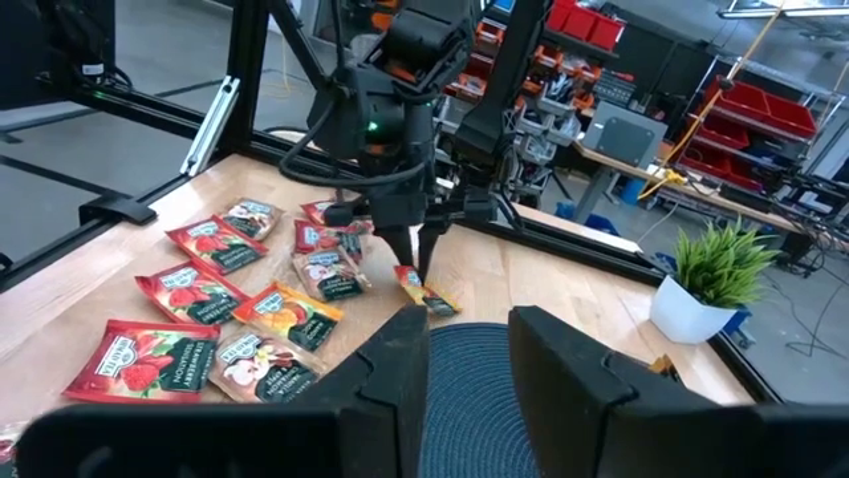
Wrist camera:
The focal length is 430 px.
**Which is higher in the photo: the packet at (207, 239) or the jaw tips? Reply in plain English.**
The packet at (207, 239) is higher in the photo.

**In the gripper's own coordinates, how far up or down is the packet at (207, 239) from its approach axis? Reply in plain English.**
It's 9.2 centimetres down.

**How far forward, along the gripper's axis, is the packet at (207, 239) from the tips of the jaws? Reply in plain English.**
It's 30.2 centimetres.

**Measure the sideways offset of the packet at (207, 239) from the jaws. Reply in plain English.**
Should be 22.8 centimetres to the left.

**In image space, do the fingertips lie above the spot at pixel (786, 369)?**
Yes.

